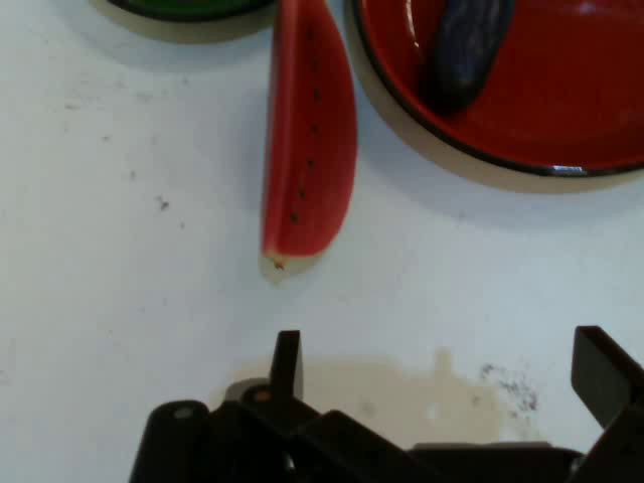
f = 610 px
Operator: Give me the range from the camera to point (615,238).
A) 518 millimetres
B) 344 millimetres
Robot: B)
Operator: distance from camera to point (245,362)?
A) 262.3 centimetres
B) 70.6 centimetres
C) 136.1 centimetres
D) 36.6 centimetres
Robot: D)
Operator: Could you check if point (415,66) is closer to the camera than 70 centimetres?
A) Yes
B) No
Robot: A)
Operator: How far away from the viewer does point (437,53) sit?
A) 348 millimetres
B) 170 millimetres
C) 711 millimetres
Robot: A)
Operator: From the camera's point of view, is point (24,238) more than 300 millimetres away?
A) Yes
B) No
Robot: A)
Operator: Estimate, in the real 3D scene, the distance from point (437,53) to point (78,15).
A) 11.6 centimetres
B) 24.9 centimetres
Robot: B)
